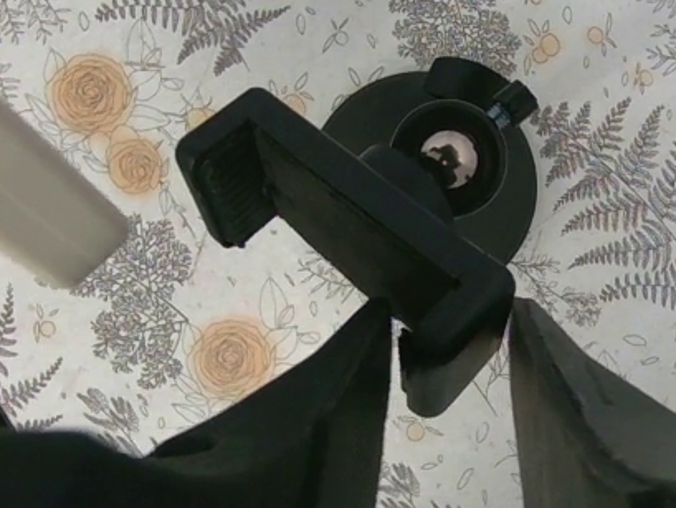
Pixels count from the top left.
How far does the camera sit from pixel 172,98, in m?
About 0.367 m
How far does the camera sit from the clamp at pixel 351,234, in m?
About 0.146 m
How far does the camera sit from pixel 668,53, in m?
About 0.341 m
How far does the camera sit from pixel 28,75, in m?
About 0.373 m
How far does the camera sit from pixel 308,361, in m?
About 0.107 m
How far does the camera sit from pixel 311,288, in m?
About 0.365 m
